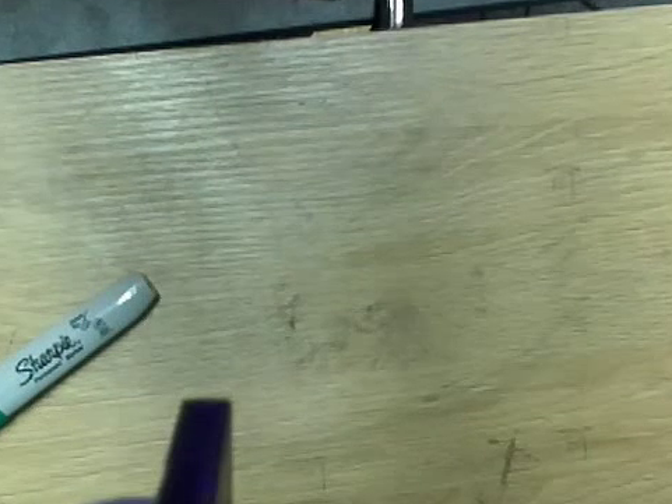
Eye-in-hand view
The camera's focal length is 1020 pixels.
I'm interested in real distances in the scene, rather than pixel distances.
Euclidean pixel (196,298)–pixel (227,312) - 0.016 m
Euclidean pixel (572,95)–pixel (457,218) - 0.077 m
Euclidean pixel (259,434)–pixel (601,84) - 0.227 m
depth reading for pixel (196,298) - 0.470 m
